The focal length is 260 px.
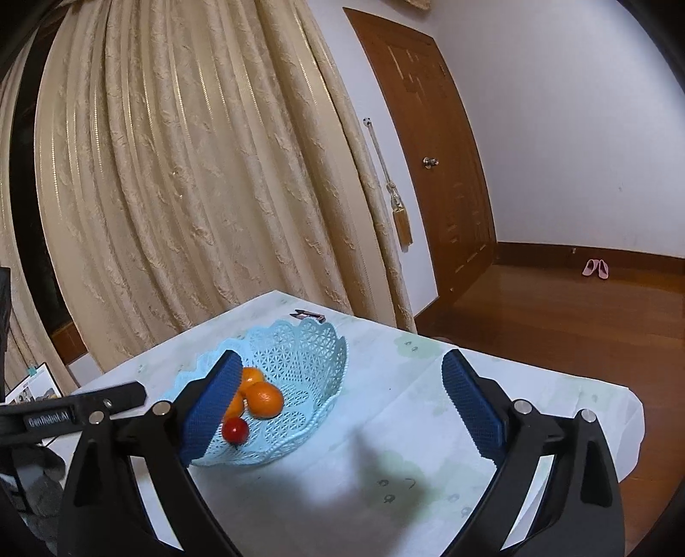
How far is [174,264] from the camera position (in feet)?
2.379

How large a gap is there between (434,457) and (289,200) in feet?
2.820

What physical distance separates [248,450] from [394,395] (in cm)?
15.0

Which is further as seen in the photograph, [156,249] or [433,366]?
[156,249]

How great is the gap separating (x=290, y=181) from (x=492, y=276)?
1826 mm

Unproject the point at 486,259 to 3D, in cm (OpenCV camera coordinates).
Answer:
(124.2, -17.9, 198.1)

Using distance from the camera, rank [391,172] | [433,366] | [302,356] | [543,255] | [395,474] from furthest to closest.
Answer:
[543,255] → [391,172] → [302,356] → [433,366] → [395,474]

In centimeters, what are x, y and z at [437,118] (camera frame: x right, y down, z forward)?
(68.4, -112.8, 148.7)

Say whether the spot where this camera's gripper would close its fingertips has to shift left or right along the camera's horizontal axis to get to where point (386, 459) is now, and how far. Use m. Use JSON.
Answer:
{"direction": "right", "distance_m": 0.035}

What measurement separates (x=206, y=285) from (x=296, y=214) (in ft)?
1.264

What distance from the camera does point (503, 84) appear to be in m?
1.330

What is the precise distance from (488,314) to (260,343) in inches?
62.67

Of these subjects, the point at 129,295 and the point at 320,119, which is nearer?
the point at 129,295

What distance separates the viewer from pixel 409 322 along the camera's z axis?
115.8 cm

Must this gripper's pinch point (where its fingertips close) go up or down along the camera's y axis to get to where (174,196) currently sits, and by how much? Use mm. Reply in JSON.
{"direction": "up", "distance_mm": 294}

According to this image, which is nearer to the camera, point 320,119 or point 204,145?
point 204,145

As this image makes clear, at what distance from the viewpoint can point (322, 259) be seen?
3.063 ft

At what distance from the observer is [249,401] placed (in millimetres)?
230

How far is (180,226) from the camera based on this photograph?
70.0 cm

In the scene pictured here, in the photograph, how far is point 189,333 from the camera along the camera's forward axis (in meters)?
0.521

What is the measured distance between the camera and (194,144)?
0.695 metres

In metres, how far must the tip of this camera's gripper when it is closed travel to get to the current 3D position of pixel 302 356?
0.191

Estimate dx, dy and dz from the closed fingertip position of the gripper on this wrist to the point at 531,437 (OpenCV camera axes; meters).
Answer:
(0.052, 0.006, -0.081)

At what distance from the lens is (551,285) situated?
148.1cm

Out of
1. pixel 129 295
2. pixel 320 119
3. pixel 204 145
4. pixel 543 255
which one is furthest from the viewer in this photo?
pixel 543 255

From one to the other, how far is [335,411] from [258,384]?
81 mm

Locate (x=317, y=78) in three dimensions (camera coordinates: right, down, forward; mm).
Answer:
(-85, -790, 808)
